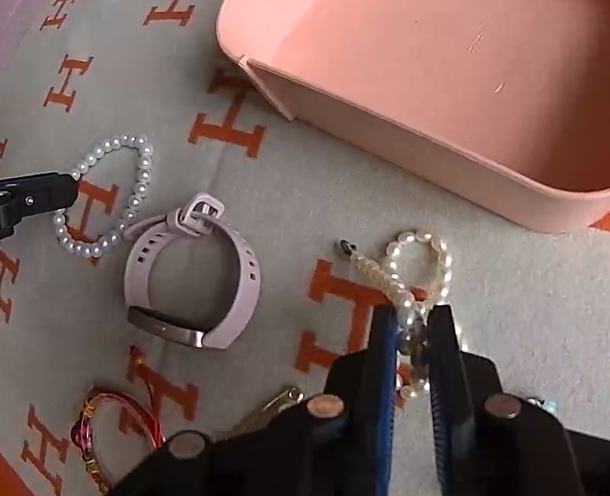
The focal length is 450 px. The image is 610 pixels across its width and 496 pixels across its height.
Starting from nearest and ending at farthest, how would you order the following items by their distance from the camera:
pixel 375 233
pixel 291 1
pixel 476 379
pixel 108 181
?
pixel 476 379 < pixel 375 233 < pixel 291 1 < pixel 108 181

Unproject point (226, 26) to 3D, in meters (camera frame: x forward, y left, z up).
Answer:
(0.176, 0.038, 0.093)

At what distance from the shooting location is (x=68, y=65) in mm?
294

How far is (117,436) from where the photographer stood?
0.671 feet

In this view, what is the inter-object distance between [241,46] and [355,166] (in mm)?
76

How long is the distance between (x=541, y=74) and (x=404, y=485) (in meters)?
0.173

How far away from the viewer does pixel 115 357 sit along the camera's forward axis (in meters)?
0.213

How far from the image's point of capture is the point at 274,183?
0.640ft

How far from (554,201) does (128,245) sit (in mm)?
198

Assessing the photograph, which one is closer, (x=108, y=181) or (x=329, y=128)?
(x=329, y=128)

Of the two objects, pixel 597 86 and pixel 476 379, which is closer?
pixel 476 379

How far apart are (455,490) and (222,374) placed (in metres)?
0.140

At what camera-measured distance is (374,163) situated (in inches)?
7.01

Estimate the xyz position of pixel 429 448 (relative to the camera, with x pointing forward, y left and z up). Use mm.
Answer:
(149, -41, -74)

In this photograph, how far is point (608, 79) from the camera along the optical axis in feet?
0.473

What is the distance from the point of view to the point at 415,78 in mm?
178

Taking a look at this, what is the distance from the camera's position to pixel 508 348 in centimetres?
14.5

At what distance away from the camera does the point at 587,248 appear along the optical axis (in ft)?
0.458

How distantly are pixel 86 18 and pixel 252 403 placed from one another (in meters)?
0.318

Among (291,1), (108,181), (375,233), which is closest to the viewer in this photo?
(375,233)

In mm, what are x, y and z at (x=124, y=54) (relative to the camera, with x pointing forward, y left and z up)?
(265, 127, 122)

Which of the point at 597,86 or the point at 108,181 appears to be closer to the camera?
the point at 597,86

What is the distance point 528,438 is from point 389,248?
4.48 inches
